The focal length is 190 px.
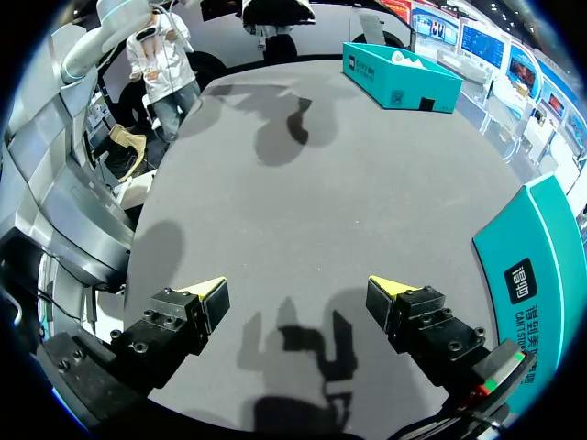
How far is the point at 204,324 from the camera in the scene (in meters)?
0.08

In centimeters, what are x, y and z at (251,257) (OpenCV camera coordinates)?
(-6.2, 6.3, 25.6)

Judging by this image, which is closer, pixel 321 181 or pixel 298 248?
pixel 298 248

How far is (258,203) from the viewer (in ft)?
1.00

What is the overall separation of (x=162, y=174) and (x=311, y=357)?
477mm

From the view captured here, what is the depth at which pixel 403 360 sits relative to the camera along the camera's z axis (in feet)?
0.51

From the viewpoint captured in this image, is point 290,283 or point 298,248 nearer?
point 290,283

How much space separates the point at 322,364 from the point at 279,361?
1.97 inches

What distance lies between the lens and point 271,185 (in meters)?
0.32

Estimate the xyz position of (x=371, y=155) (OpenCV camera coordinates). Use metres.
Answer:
(0.142, -0.106, 0.343)

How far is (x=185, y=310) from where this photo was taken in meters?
0.06

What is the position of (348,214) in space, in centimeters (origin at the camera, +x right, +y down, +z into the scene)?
(7.5, 0.6, 27.7)

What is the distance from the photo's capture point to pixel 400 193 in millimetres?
288

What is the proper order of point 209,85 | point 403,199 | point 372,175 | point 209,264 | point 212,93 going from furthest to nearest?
point 209,85 → point 212,93 → point 372,175 → point 403,199 → point 209,264

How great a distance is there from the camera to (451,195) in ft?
0.90

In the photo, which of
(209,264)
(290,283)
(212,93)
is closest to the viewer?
(290,283)

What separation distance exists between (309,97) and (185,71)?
45.50 inches

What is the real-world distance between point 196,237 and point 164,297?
0.24 metres

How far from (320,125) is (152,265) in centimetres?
44.6

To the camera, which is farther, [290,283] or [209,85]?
[209,85]

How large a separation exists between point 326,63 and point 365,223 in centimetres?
88.7

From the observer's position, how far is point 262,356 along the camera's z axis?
0.18 meters

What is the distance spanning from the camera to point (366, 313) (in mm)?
199
